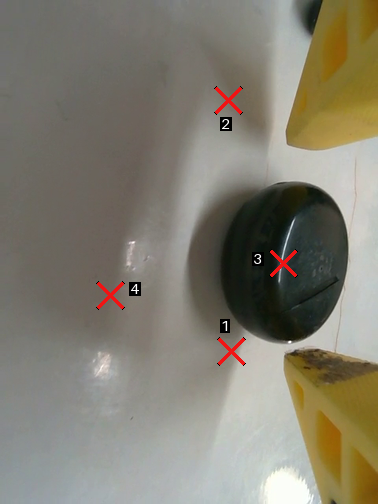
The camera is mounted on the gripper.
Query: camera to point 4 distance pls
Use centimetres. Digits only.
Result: 7
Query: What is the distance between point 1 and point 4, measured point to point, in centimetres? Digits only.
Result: 5
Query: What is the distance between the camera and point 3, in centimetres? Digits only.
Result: 8
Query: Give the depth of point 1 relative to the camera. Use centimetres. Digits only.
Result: 10
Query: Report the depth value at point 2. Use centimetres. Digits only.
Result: 9
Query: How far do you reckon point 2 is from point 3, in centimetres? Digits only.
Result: 5
